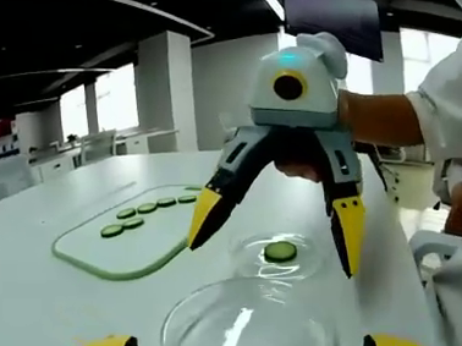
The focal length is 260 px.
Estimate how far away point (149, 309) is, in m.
0.189
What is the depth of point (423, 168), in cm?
379.1
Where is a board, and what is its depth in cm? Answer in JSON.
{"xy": [136, 253], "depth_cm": 26.4}
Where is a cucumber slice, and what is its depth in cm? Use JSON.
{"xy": [280, 251], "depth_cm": 25.7}
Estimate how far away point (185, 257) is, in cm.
26.5
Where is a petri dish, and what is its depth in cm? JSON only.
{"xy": [247, 345], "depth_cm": 15.5}
